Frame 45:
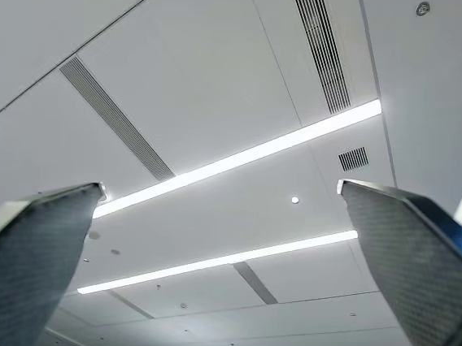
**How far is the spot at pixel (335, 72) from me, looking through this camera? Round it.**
98 cm.

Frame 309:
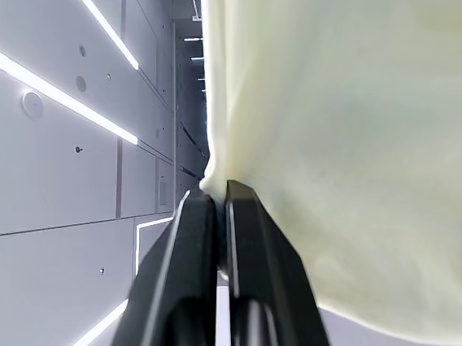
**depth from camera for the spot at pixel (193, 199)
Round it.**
8 cm.

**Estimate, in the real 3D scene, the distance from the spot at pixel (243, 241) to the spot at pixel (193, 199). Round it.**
2 cm.

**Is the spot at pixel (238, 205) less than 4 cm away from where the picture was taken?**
No.

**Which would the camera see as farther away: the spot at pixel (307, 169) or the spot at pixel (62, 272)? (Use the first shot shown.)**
The spot at pixel (307, 169).

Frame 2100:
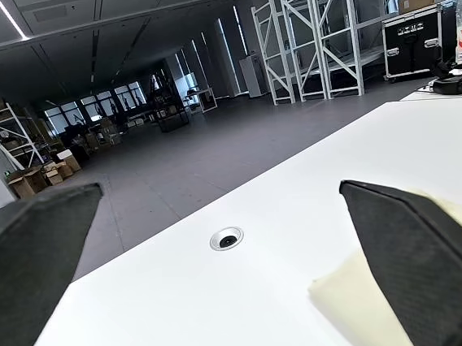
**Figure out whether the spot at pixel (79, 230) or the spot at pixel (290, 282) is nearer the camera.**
The spot at pixel (79, 230).

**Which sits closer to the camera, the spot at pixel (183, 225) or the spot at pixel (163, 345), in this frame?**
The spot at pixel (163, 345).

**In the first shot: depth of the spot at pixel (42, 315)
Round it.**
7 cm.

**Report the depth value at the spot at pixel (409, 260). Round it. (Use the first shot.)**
6 cm.

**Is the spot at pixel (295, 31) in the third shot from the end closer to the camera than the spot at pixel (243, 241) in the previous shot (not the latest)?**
No.

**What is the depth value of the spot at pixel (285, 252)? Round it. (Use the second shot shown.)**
6 cm.

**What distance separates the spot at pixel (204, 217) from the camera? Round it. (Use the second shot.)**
7 cm.

